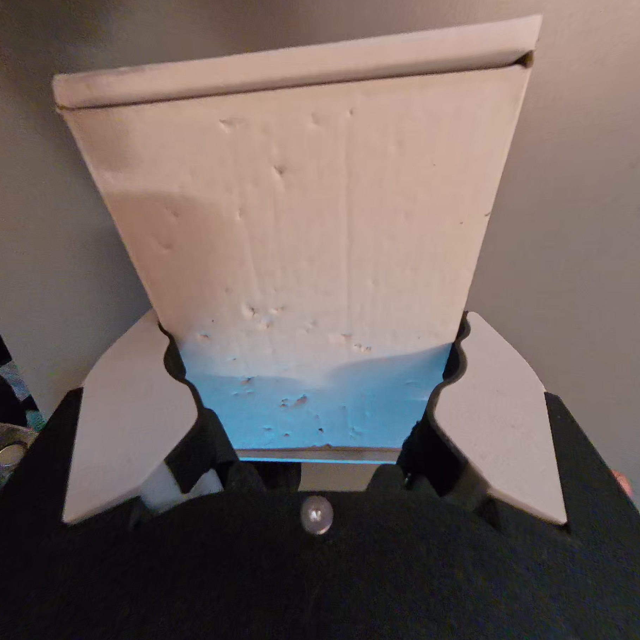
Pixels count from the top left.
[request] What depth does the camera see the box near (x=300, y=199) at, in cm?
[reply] About 7.5 centimeters.
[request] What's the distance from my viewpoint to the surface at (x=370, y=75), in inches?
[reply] About 2.4 inches.
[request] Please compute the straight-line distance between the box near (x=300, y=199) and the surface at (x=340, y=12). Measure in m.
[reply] About 0.083 meters.
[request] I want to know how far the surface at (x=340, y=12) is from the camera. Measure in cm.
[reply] About 10.1 centimeters.
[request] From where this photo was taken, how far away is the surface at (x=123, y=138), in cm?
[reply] About 6.6 centimeters.
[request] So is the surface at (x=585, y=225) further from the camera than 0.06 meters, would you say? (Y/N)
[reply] Y.
